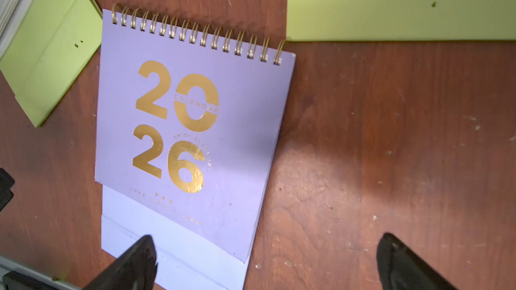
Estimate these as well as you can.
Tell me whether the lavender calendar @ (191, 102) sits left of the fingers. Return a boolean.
True

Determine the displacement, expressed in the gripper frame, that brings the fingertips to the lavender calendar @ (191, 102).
5.6 centimeters to the left, 2.9 centimeters up and 8.2 centimeters forward

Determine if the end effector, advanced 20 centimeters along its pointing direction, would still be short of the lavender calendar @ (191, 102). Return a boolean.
False

